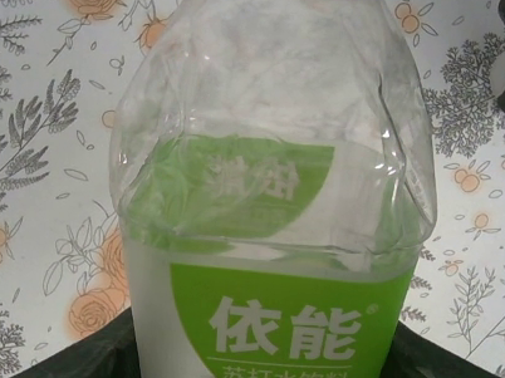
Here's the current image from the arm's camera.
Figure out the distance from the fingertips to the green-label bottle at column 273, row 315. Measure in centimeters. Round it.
approx. 6 centimeters
